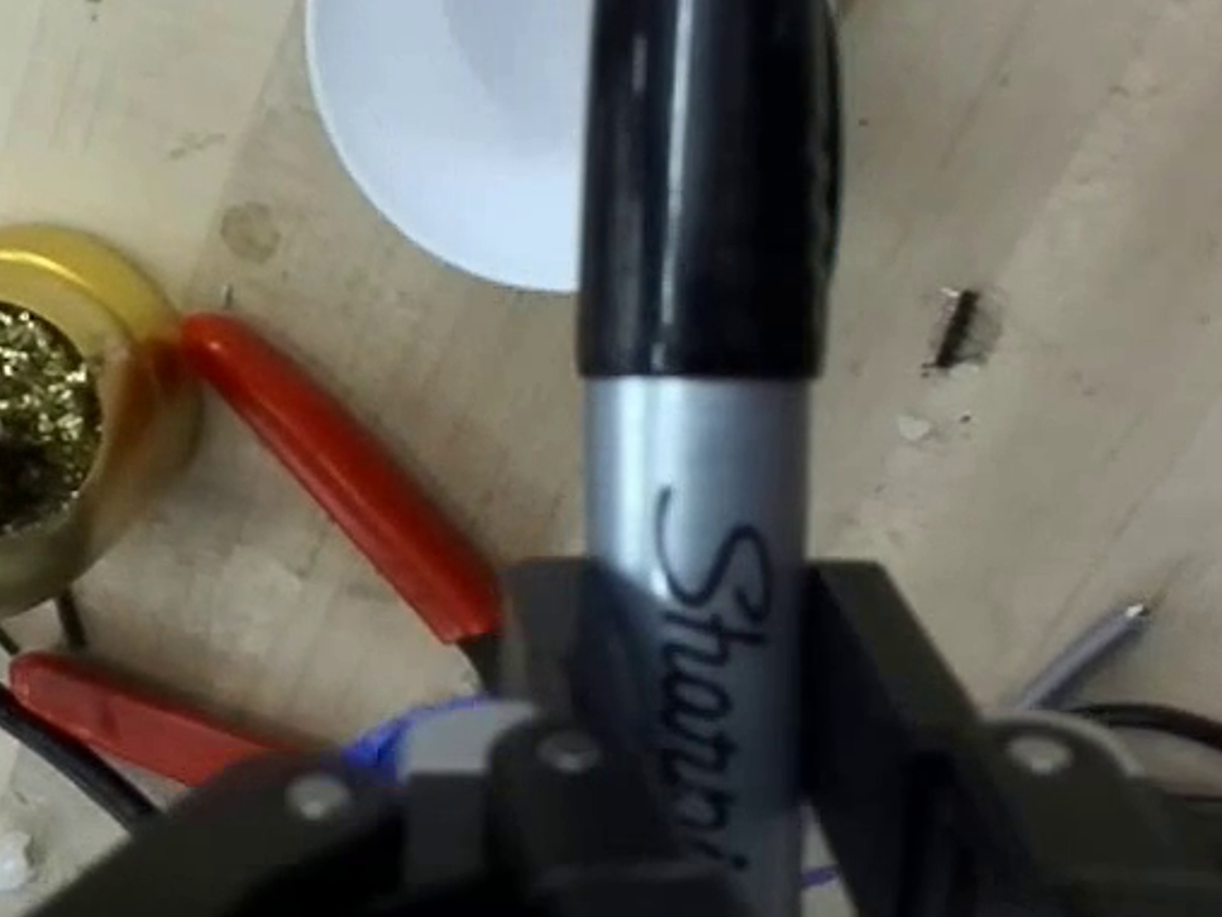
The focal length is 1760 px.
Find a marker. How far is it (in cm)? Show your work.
Pixel: (715, 37)
Opposite edges: (587, 389), (808, 398)
Size in pixels = sqrt((808 - 587)^2 + (398 - 389)^2) = 221 px
Real size ≈ 2.0 cm
Depth = focal length * real size / size in pixels = 1760 * 2.0 / 221 = 15.9 cm
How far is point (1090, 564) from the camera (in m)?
0.342
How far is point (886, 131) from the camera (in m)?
0.317
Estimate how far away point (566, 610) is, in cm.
15.4
